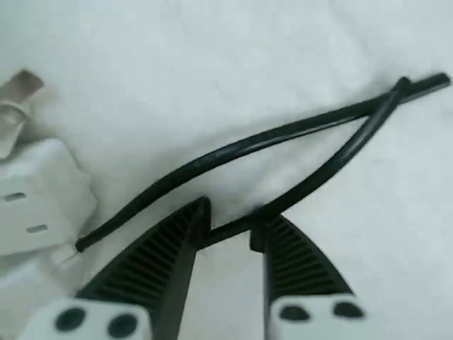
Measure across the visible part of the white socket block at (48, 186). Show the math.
Actual size ~ 4.3 cm
Opposite edges: (48, 139), (48, 246)
Size in pixels = 246 - 139 = 107 px
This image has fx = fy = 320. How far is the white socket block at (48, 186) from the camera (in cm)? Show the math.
Depth = focal length * actual size / size in pixels = 320 * 4.3 / 107 = 12.9 cm
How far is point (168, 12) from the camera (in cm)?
10.4
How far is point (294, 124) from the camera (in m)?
0.11
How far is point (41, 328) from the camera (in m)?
0.07
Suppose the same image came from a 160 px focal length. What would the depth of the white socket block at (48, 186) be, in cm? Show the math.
Depth = focal length * actual size / size in pixels = 160 * 4.3 / 107 = 6.4 cm
